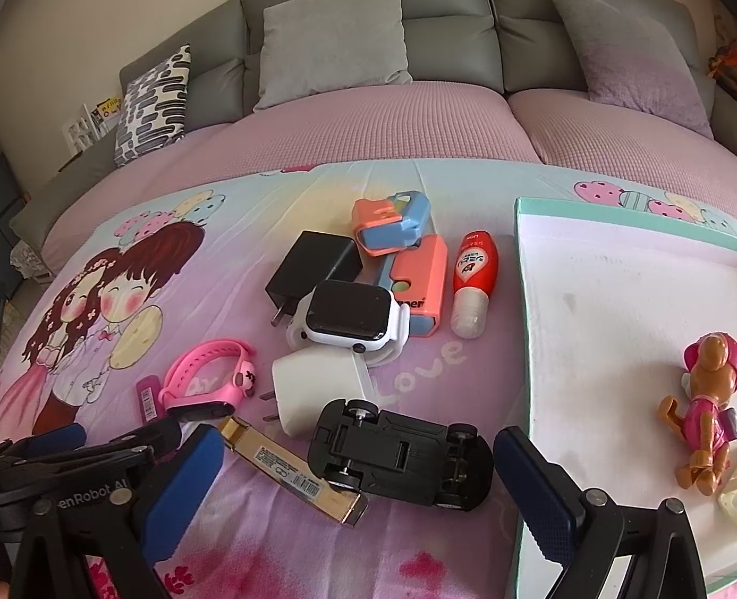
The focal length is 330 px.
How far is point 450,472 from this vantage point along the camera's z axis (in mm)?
112

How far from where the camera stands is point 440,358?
0.166 metres

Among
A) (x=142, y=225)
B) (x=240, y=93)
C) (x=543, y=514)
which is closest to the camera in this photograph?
(x=543, y=514)

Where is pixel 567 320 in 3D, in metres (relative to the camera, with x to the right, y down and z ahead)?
(0.113, 0.009, 0.160)

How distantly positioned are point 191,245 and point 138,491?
282 mm

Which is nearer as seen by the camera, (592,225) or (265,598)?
(265,598)

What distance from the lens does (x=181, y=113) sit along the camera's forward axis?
84.8cm

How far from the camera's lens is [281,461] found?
12.5 cm

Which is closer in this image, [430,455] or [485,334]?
[430,455]

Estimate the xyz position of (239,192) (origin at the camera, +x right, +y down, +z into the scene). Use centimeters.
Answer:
(-15.1, -13.0, 35.3)

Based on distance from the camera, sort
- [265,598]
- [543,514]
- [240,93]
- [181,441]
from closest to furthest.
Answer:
[543,514] < [265,598] < [181,441] < [240,93]

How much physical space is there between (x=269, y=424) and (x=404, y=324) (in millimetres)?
88

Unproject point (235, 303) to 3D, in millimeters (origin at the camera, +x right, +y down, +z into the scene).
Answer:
(-96, 2, 223)

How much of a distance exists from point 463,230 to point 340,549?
0.214 metres

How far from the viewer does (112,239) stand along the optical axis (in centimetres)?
37.0

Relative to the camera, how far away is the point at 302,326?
5.86 inches

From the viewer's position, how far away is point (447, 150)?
0.370 m

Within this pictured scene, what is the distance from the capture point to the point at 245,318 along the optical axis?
0.211 meters

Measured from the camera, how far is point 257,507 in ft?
0.416

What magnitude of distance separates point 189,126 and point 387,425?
3.947ft

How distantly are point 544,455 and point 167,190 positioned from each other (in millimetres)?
642

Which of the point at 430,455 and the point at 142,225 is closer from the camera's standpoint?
the point at 430,455

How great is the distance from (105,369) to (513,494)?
30.0 centimetres
